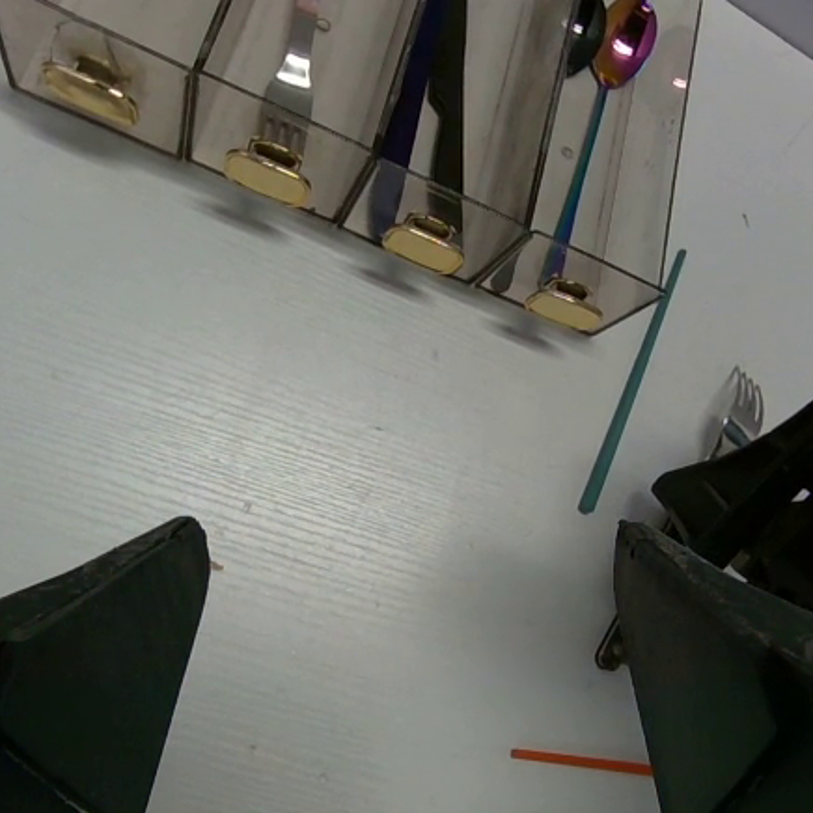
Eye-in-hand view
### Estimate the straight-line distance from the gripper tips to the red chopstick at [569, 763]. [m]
approximately 0.270 m

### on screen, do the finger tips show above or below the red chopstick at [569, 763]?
above

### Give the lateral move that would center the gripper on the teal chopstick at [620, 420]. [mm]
110 mm right

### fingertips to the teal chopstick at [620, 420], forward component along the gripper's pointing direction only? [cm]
approximately 19.9 cm

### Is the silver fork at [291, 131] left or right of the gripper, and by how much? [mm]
56 mm left

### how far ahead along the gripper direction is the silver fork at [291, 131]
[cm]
approximately 22.0 cm

